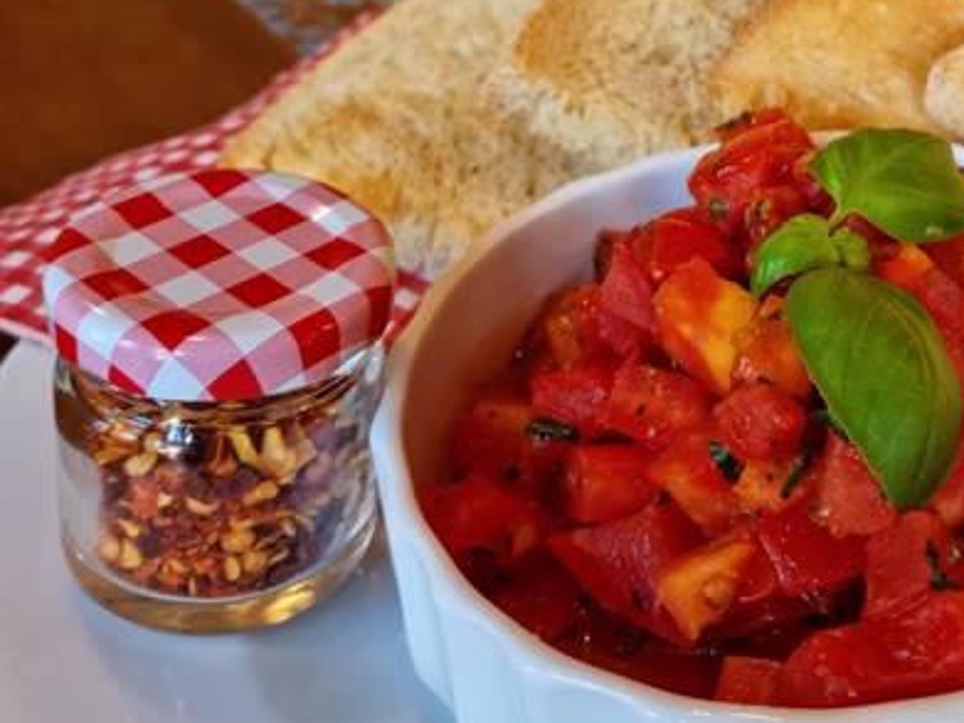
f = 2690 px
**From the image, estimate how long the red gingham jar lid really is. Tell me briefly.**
close to 4.4 centimeters

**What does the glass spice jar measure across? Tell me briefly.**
Approximately 4.0 centimeters.

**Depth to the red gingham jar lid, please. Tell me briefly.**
It's about 34.0 centimeters away.

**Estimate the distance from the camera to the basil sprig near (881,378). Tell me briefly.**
31.0 centimeters or so.

